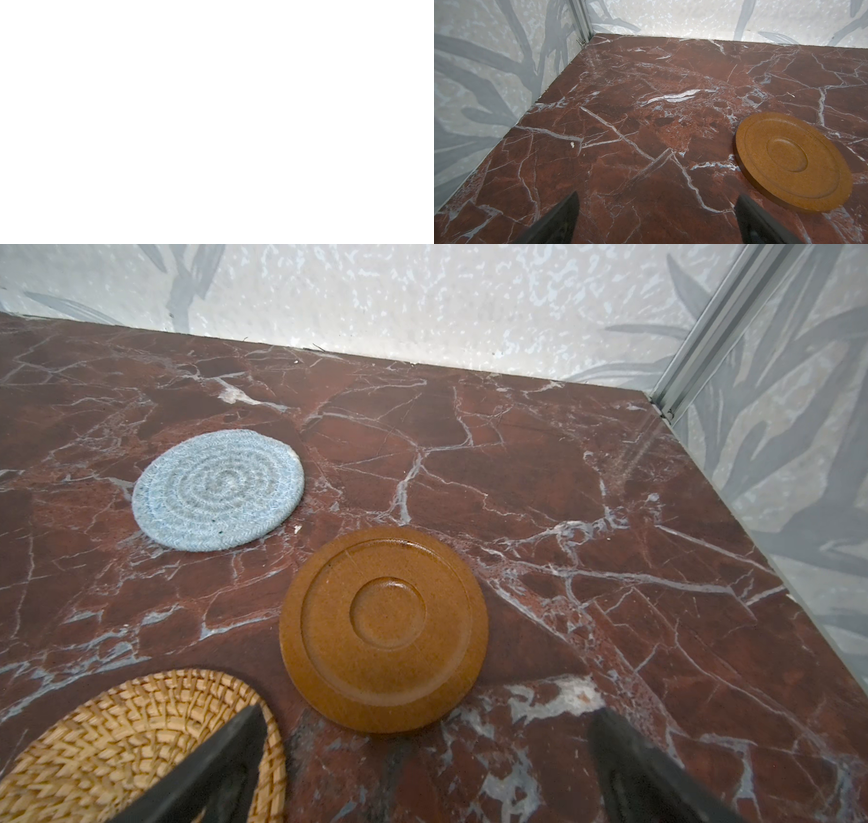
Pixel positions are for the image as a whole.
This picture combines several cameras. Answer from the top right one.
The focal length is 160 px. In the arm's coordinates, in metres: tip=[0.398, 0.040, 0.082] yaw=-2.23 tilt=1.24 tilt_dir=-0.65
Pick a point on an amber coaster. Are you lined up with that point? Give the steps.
Amber coaster: pixel (793, 161)
Spot straight below the gripper: (658, 232)
Error right in the image ~ 0.149 m
Error up in the image ~ 0.056 m
Image right, in the arm's axes = (cos(yaw), sin(yaw)) = (cos(-2.23), sin(-2.23)) = (-0.612, -0.790)
Image up, in the arm's axes = (-sin(yaw), cos(yaw)) = (0.790, -0.612)
Move = error right * image right + error up * image up = 0.149 * (-0.612, -0.790) + 0.056 * (0.790, -0.612) = (-0.047, -0.152) m
New position = tip + move = (0.398, 0.040) + (-0.047, -0.152) = (0.351, -0.112) m
Length of the move = sqrt((-0.047)**2 + (-0.152)**2) = 0.159 m
Lined up (within 0.02 m)? 0.159 >= 0.02, so no
